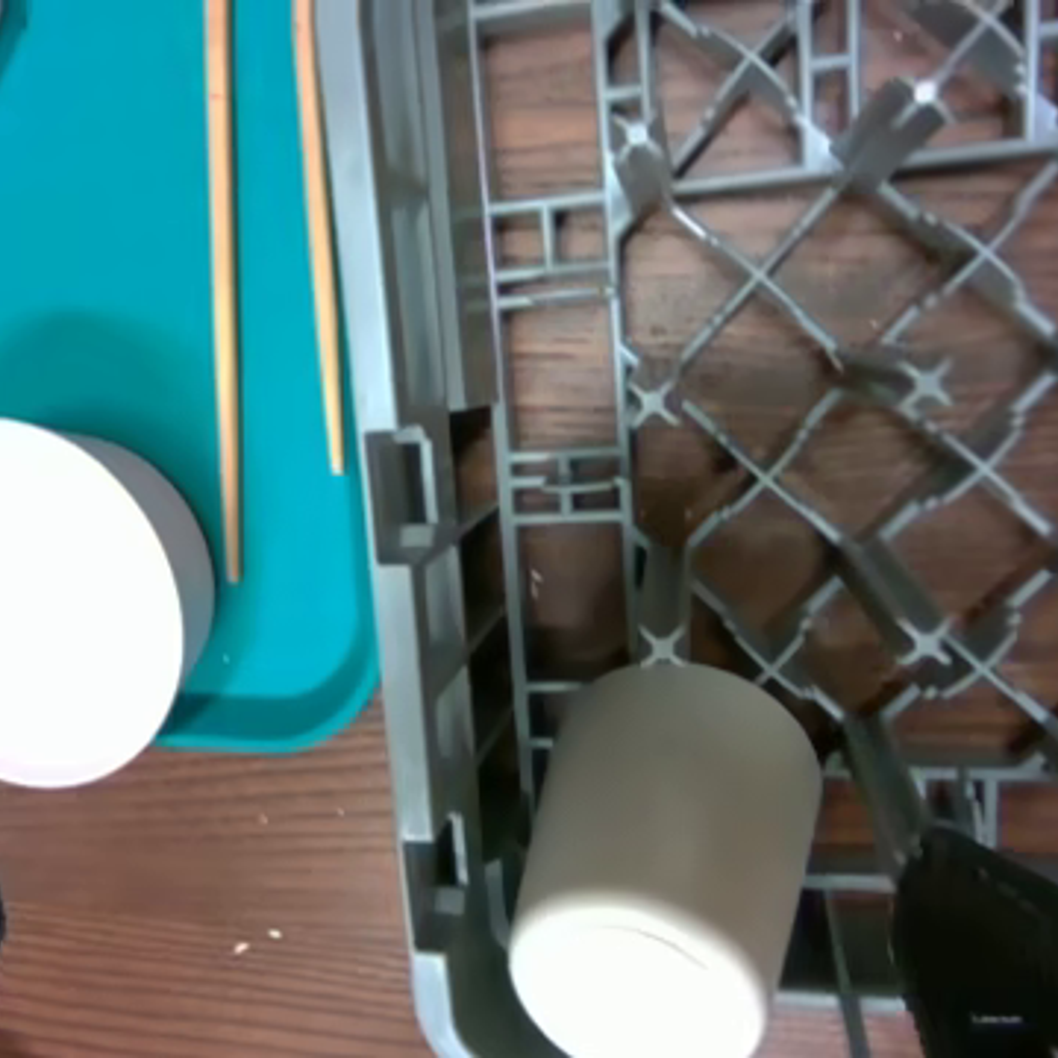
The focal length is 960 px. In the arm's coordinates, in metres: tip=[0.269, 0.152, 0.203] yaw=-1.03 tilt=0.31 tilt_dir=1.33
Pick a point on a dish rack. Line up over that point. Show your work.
Dish rack: pixel (1015, 348)
Going straight down, the gripper lands at: (592, 510)
Gap right in the image ≈ 0.110 m
Gap up in the image ≈ 0.048 m
Image right, in the arm's axes = (cos(yaw), sin(yaw)) = (cos(-1.03), sin(-1.03)) = (0.515, -0.857)
Image up, in the arm's axes = (-sin(yaw), cos(yaw)) = (0.857, 0.515)
Move = gap right · image right + gap up · image up = 0.110 · (0.515, -0.857) + 0.048 · (0.857, 0.515) = (0.098, -0.070) m
Target = tip + move = (0.269, 0.152) + (0.098, -0.070) = (0.367, 0.082) m
Distance to move = √(0.098² + (-0.070)²) = 0.120 m
Lined up to begin with (within 0.02 m)? 0.120 ≥ 0.02, so no
